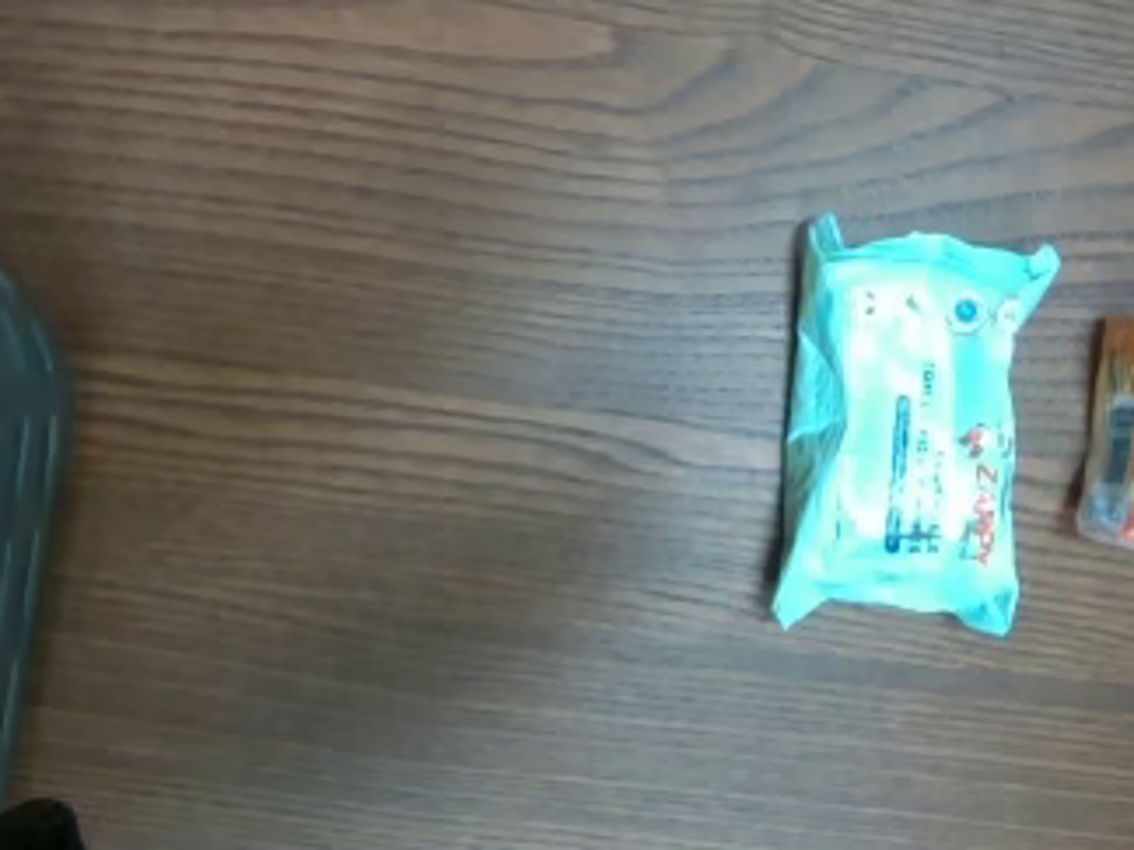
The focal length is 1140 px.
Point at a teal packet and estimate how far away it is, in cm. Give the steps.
Location: (922, 299)
Endpoints: (888, 602), (934, 234)
Size in pixels = √((934 - 888)² + (602 - 234)²) = 371 px
Real size ≈ 11.6 cm
Depth = focal length · real size / size in pixels = 1140 · 11.6 / 371 = 35.6 cm
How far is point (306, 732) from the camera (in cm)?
36.5
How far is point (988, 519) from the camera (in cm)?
35.5
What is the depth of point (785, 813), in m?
0.383
